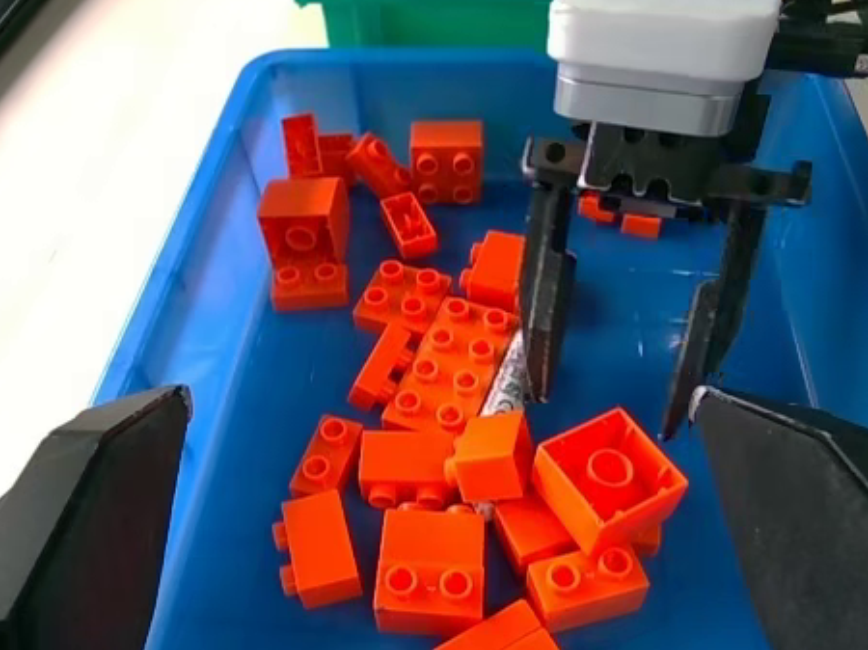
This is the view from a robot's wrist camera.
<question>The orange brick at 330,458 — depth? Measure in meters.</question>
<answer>roughly 0.241 meters</answer>
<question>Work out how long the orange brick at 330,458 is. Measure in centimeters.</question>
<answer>roughly 2.5 centimeters</answer>
